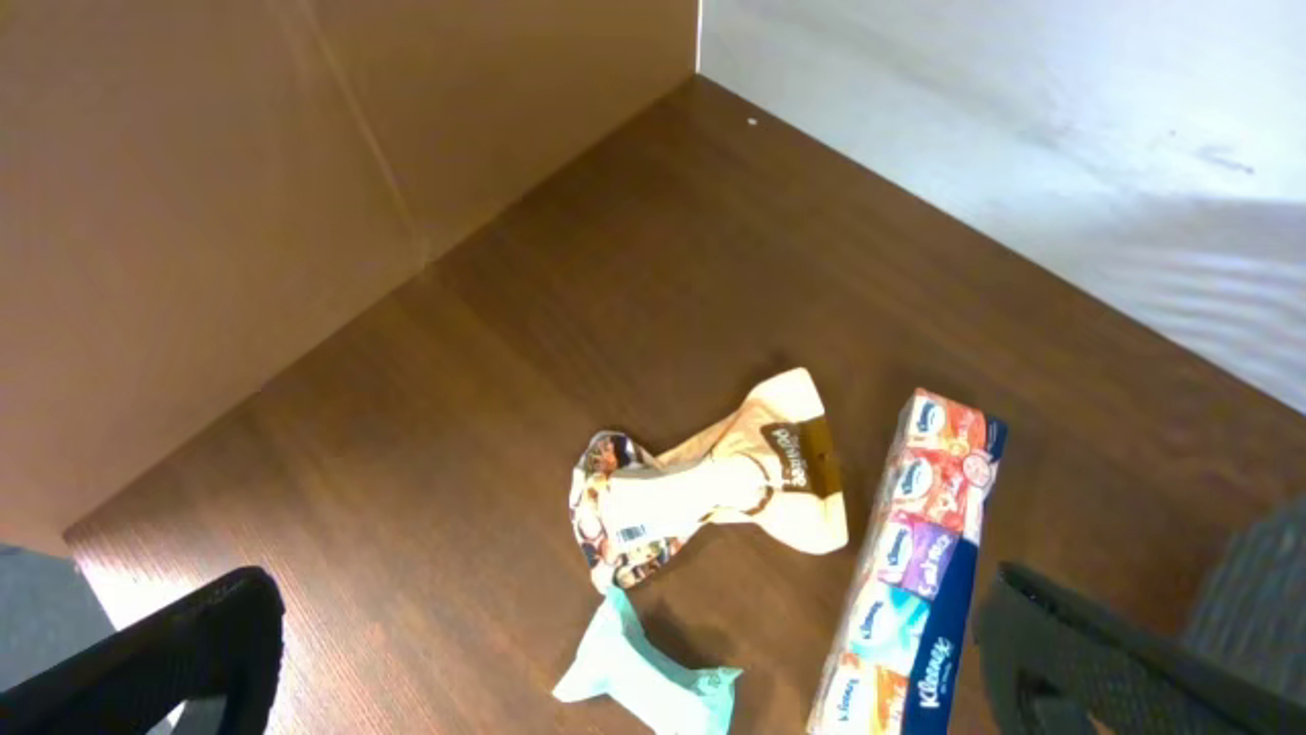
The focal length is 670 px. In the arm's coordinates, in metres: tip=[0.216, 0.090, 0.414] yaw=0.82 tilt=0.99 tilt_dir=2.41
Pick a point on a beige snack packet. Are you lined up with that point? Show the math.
Beige snack packet: pixel (749, 472)
Going straight down, the gripper lands at: (663, 729)
Gap right in the image ≈ 0.067 m
Gap up in the image ≈ 0.177 m
Image right, in the arm's axes = (cos(yaw), sin(yaw)) = (cos(0.82), sin(0.82)) = (0.682, 0.731)
Image up, in the arm's axes = (-sin(yaw), cos(yaw)) = (-0.731, 0.682)
Move = gap right × image right + gap up × image up = 0.067 × (0.682, 0.731) + 0.177 × (-0.731, 0.682) = (-0.084, 0.170) m
Target = tip + move = (0.216, 0.090) + (-0.084, 0.170) = (0.132, 0.260) m
Distance to move = √((-0.084)² + 0.170²) = 0.190 m
Lined up (within 0.02 m)? 0.190 ≥ 0.02, so no
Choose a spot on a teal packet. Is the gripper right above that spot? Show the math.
Teal packet: pixel (678, 697)
Going straight down, the gripper lands at: (663, 729)
Gap right in the image ≈ 0.010 m
Gap up in the image ≈ 0.017 m
Image right, in the arm's axes = (cos(yaw), sin(yaw)) = (cos(0.82), sin(0.82)) = (0.682, 0.731)
Image up, in the arm's axes = (-sin(yaw), cos(yaw)) = (-0.731, 0.682)
Move = gap right × image right + gap up × image up = 0.010 × (0.682, 0.731) + 0.017 × (-0.731, 0.682) = (-0.006, 0.019) m
Target = tip + move = (0.216, 0.090) + (-0.006, 0.019) = (0.210, 0.109) m
Distance to move = √((-0.006)² + 0.019²) = 0.01992 m
Lined up (within 0.02 m)? 0.01992 < 0.02, so yes
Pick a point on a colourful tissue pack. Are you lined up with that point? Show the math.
Colourful tissue pack: pixel (894, 652)
Going straight down, the gripper lands at: (663, 729)
Gap right in the image ≈ 0.152 m
Gap up in the image ≈ 0.044 m
Image right, in the arm's axes = (cos(yaw), sin(yaw)) = (cos(0.82), sin(0.82)) = (0.682, 0.731)
Image up, in the arm's axes = (-sin(yaw), cos(yaw)) = (-0.731, 0.682)
Move = gap right × image right + gap up × image up = 0.152 × (0.682, 0.731) + 0.044 × (-0.731, 0.682) = (0.072, 0.141) m
Target = tip + move = (0.216, 0.090) + (0.072, 0.141) = (0.288, 0.231) m
Distance to move = √(0.072² + 0.141²) = 0.158 m
Lined up (within 0.02 m)? 0.158 ≥ 0.02, so no
